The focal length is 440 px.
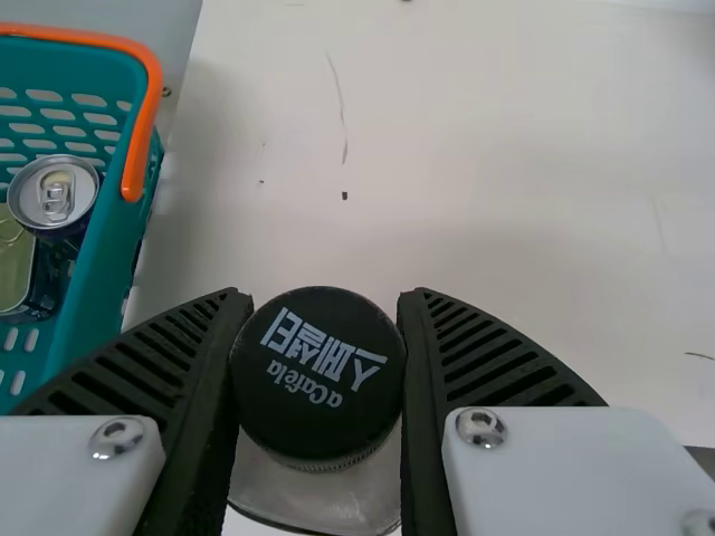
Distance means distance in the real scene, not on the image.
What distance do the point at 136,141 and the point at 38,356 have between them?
0.27 meters

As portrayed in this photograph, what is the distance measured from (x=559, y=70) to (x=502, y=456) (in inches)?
15.11

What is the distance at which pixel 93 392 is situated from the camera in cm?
8.5

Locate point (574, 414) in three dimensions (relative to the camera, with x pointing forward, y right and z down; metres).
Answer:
(0.069, 0.035, 0.025)

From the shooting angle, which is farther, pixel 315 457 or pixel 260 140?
pixel 260 140

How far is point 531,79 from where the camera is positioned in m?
0.36

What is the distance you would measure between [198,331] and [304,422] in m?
0.03

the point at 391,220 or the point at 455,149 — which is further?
the point at 455,149

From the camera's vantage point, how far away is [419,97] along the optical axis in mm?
342

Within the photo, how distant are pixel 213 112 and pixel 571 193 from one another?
0.891 ft

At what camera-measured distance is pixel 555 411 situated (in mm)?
70

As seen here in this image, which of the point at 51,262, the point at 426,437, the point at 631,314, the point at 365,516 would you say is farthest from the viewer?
the point at 51,262

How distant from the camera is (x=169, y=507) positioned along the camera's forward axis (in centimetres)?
6.3

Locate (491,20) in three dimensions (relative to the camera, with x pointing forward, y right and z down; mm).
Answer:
(378, 117, -211)

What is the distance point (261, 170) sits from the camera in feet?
1.01

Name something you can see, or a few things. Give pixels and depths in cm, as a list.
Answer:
- basket (117, 251): 23.7 cm

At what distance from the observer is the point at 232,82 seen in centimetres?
33.4

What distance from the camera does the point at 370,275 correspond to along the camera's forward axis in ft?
0.94
